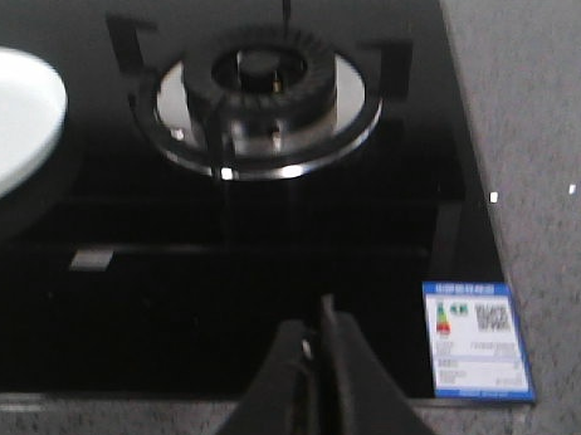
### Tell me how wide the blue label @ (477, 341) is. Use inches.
1.8 in

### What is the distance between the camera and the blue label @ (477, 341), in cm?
31.5 cm

